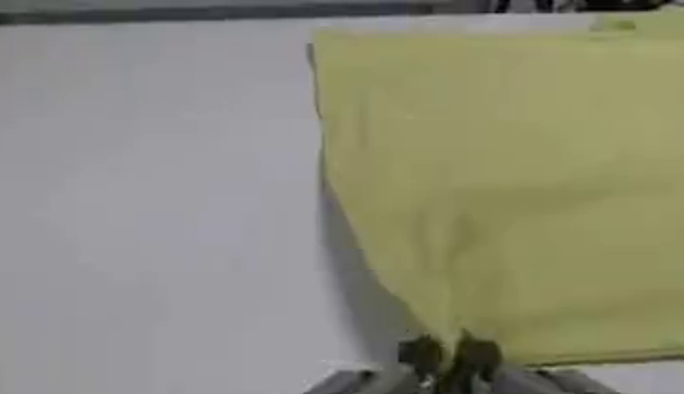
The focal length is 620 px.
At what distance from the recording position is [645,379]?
0.218m

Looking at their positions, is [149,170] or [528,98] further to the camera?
[528,98]

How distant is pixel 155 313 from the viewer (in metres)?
0.262

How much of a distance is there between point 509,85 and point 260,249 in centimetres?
23.6

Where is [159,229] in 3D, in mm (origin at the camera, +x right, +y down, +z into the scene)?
(-88, 16, 316)

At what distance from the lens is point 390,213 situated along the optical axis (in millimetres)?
302

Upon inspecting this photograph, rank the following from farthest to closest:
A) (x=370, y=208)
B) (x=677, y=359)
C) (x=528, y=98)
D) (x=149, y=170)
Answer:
(x=528, y=98)
(x=149, y=170)
(x=370, y=208)
(x=677, y=359)

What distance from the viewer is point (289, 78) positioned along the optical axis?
19.26 inches

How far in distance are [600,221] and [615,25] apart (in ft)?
1.185

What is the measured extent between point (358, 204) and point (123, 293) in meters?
0.112

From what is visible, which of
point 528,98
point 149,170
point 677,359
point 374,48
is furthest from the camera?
point 374,48

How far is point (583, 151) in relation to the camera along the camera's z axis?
363 millimetres

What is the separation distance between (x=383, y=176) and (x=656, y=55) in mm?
294

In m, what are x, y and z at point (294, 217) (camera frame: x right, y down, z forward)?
(-0.023, 0.011, 0.320)

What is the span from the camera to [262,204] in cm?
33.2

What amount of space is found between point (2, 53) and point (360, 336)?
44.1 cm

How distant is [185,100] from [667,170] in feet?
1.056

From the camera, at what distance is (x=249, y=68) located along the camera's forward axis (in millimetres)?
506

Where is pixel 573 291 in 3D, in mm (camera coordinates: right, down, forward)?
(100, 41, 258)

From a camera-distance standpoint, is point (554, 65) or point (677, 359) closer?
point (677, 359)

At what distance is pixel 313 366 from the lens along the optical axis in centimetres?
23.2

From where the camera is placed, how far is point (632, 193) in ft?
1.066

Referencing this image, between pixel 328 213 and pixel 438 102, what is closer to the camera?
pixel 328 213
